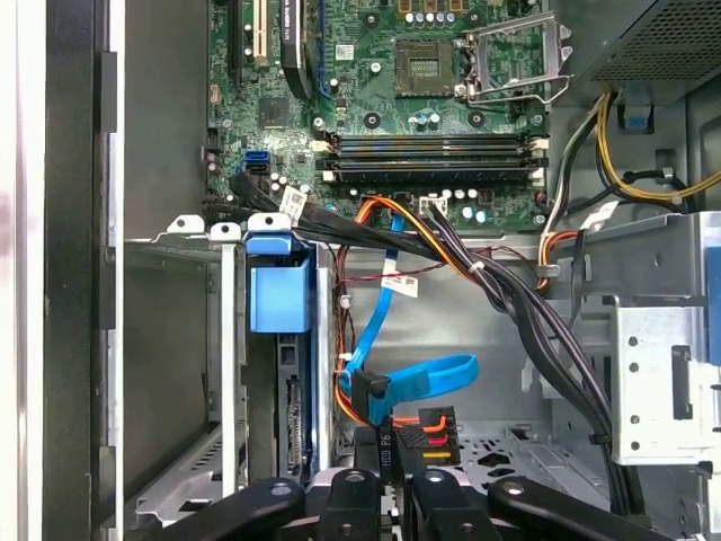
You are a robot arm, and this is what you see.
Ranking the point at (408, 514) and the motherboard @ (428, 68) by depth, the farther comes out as the motherboard @ (428, 68).
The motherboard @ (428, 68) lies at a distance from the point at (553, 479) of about 278 millimeters.
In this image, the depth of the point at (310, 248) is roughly 192 millimeters.
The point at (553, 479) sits 243 millimeters from the camera.
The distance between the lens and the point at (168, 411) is 254 millimeters.
